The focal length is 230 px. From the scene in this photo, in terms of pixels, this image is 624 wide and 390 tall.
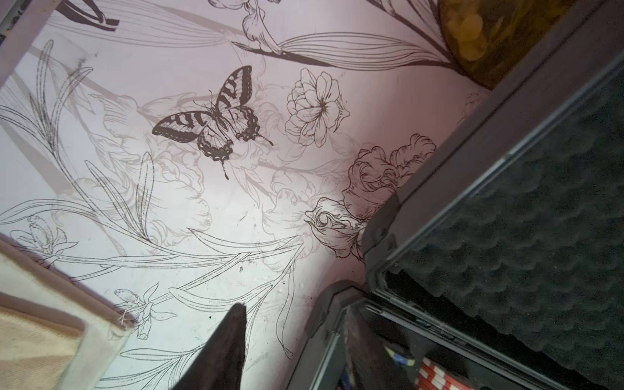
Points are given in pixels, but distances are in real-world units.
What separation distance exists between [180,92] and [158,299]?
0.155 metres

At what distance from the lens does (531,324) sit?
0.196 meters

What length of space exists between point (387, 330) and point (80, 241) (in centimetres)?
22.9

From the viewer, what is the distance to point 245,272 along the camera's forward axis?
0.192 metres

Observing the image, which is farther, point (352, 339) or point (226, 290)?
point (226, 290)

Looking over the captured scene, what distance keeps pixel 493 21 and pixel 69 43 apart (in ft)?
1.130

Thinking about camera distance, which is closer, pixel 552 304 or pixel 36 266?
pixel 36 266

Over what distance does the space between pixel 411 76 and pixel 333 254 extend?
178mm

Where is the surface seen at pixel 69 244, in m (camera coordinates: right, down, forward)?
(-0.179, 0.034, 0.161)

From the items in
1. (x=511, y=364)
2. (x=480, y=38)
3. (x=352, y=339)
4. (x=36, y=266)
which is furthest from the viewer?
(x=480, y=38)

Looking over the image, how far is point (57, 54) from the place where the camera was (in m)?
0.158

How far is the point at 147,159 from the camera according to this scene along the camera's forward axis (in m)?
0.174

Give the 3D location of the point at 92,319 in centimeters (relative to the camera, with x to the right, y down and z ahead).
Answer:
(-15.7, 8.3, 15.8)

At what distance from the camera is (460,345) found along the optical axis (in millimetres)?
177

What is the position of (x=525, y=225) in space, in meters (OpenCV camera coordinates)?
(0.136, 0.018, 0.161)

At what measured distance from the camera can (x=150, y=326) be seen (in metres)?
0.175

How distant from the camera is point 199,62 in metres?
0.184

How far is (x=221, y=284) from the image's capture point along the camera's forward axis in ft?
0.616

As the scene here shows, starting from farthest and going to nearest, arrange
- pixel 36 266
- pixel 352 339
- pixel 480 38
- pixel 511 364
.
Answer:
pixel 480 38, pixel 511 364, pixel 36 266, pixel 352 339

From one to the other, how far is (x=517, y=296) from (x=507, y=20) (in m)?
0.208

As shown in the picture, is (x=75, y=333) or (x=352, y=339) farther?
(x=75, y=333)

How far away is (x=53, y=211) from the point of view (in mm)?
158

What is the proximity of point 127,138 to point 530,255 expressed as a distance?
0.305 meters
